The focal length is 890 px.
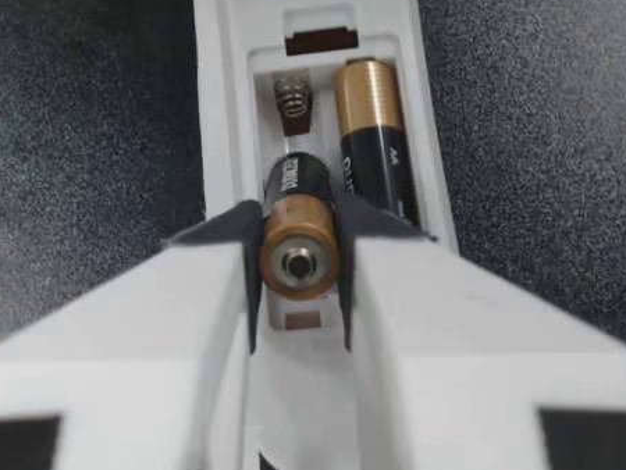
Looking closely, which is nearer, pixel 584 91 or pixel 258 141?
pixel 258 141

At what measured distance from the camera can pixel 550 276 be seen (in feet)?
0.643

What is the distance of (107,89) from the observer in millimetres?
216

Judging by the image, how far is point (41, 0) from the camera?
22.6 cm

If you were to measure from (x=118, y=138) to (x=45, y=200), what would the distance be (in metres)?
0.023

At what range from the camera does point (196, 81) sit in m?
0.216

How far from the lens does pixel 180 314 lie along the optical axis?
0.259 ft

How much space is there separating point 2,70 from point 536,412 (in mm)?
190

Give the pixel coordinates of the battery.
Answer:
(299, 185)

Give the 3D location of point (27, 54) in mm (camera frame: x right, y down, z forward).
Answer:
(-72, -45, 221)

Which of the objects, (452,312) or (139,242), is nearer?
(452,312)

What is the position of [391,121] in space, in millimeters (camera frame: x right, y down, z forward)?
(16, -24, 185)

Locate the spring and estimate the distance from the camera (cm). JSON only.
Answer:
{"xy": [290, 99], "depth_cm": 19.3}

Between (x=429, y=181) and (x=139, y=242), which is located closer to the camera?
(x=429, y=181)

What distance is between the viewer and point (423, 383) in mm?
66

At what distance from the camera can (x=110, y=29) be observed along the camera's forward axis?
0.222 metres

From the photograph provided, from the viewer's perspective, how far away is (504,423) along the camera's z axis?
0.205ft
